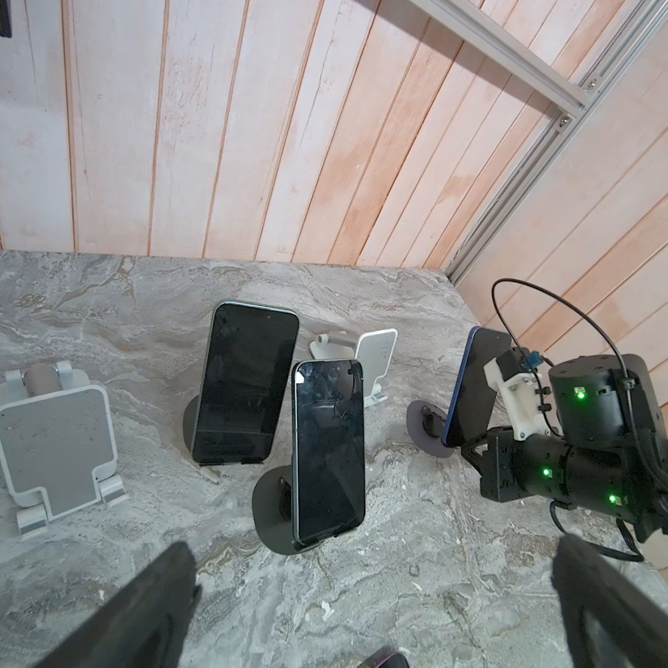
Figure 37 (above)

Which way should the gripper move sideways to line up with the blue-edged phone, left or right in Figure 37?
right

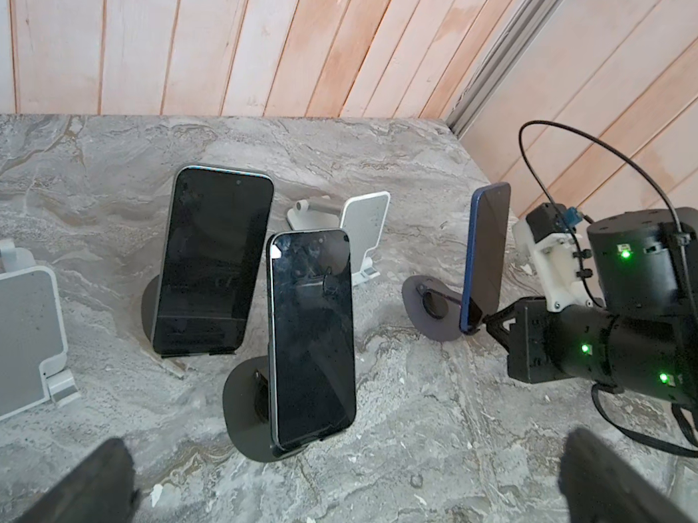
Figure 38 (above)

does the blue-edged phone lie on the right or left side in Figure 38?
right

